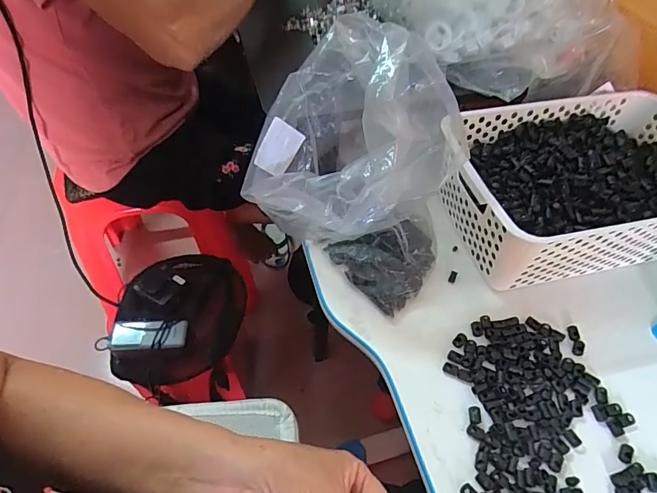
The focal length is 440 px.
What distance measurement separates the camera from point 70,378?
1.109ft

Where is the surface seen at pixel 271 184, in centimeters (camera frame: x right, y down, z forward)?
(-6.5, -7.0, 49.6)

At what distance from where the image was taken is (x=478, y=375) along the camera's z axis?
434mm

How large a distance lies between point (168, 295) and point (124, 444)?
1.821 feet

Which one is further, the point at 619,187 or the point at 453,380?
the point at 619,187

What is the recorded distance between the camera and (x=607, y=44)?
55.4cm

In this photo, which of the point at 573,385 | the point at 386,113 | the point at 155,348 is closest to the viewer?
the point at 386,113

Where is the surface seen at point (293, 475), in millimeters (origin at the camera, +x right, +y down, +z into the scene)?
(-21, 140, 266)

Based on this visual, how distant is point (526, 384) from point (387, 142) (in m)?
0.274

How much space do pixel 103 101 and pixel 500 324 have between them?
2.317 feet

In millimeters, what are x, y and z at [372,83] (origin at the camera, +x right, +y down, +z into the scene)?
(40, -148, 395)

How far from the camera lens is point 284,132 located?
1.708ft

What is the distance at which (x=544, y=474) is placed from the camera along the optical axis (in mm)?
380

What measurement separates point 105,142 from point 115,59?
151mm

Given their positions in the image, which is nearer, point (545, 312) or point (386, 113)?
point (386, 113)

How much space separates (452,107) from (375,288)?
331 mm

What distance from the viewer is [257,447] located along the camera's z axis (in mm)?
281

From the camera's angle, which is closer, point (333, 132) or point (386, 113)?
point (386, 113)

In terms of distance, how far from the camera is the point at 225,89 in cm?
102.2

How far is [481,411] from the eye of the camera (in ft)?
1.355

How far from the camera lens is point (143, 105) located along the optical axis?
766 mm

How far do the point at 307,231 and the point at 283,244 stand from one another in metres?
0.835

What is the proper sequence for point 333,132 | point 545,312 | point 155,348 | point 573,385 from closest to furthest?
point 573,385
point 545,312
point 333,132
point 155,348
